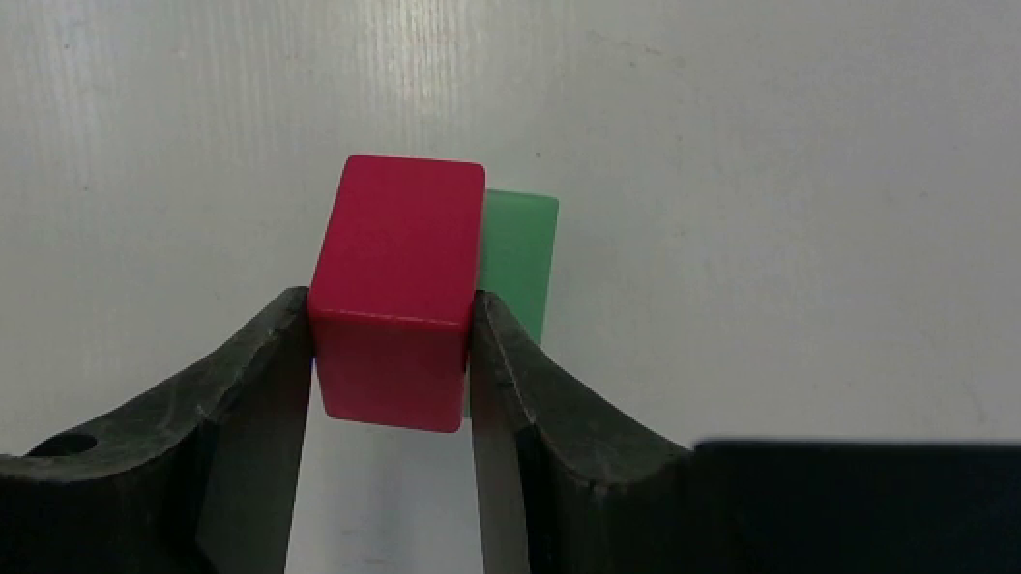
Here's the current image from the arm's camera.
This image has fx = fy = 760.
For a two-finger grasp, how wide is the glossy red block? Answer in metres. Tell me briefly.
Somewhere near 0.029 m.
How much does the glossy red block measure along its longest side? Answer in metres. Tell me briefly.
I'd put the glossy red block at 0.056 m.
